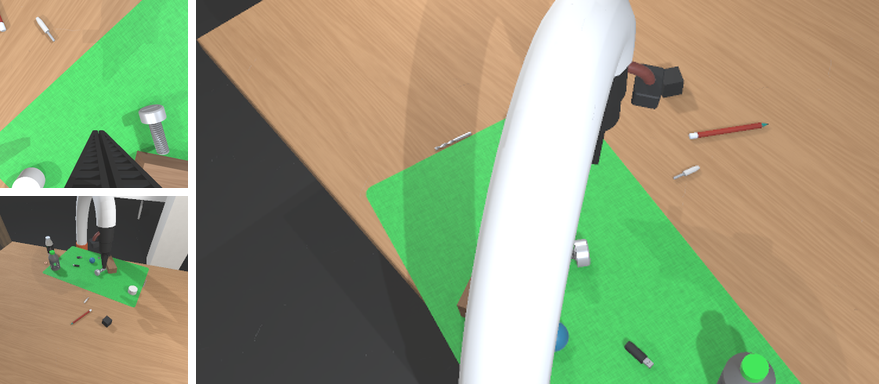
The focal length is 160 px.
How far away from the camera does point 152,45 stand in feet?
0.847

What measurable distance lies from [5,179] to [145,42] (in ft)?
1.116

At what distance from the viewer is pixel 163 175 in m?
0.245

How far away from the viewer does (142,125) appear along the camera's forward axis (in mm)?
275

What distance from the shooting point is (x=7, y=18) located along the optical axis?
250 millimetres

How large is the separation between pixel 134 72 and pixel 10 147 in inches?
9.81

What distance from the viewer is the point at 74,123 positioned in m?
0.273

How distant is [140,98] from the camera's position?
0.882 feet

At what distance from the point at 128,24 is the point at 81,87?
0.405 feet

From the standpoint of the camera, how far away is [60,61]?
26.0 cm

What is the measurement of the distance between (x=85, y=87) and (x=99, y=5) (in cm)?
13.0

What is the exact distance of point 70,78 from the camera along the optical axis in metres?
0.263

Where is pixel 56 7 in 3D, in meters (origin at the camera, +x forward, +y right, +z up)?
(0.249, -0.059, 0.136)

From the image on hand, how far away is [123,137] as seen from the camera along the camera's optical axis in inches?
10.91

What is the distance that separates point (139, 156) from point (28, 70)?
9.13 inches

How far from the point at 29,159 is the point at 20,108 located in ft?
0.302

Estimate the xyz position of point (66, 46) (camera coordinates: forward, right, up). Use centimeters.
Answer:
(25.7, -4.5, 7.7)

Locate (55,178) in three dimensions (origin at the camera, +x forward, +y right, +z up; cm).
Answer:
(28.5, -6.9, -15.1)
